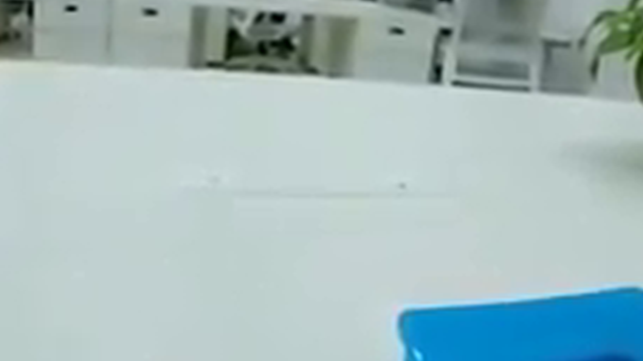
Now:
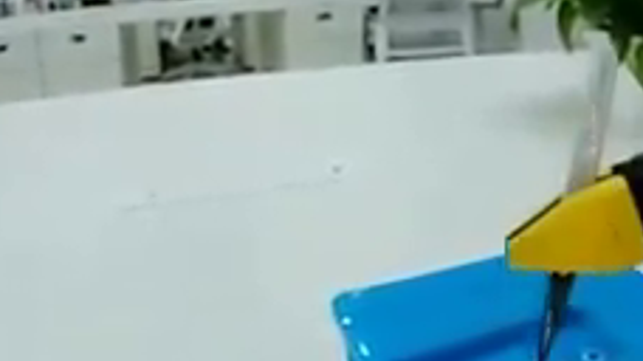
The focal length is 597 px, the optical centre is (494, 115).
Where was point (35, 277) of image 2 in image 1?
[87, 241]
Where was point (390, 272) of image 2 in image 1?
[449, 295]
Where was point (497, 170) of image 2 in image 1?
[560, 211]
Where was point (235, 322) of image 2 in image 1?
[289, 321]
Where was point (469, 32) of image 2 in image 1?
[537, 68]
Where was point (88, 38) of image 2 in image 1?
[160, 13]
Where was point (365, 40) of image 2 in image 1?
[433, 61]
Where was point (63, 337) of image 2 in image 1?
[110, 305]
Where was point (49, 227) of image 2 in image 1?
[106, 194]
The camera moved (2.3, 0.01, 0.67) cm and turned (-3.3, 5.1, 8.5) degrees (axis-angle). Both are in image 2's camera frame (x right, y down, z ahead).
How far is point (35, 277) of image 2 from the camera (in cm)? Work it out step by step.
Match in image 1: (87, 241)
Lens distortion: too large to triangulate
Depth by eye ≈ 35.1 cm
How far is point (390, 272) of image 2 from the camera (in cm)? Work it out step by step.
Match in image 1: (449, 295)
Lens distortion: too large to triangulate
Depth by eye ≈ 42.5 cm
